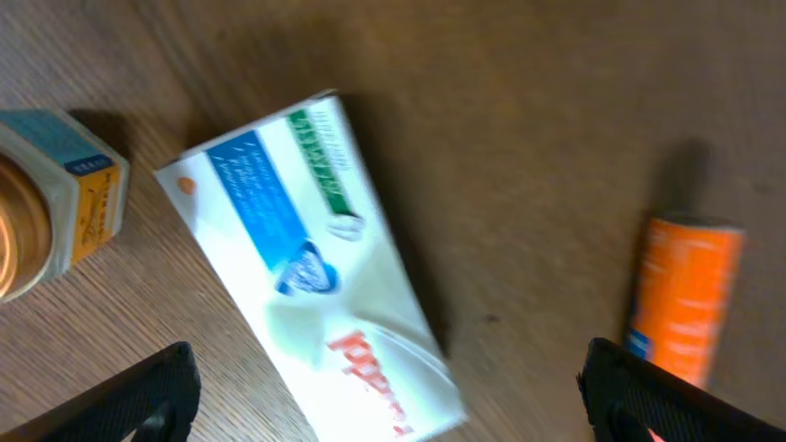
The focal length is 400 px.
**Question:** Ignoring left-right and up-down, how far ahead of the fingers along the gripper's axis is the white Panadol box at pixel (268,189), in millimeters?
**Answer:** About 33 mm, forward only.

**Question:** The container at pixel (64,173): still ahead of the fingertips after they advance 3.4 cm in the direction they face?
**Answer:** no

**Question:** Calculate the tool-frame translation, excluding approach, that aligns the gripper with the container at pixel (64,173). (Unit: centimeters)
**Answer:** The alignment correction needed for the container at pixel (64,173) in the gripper frame is 7.7 cm left and 4.1 cm up.

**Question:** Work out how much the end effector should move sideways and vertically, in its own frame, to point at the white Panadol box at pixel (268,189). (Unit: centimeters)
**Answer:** It's 3.4 cm left and 3.1 cm up in the gripper's frame.

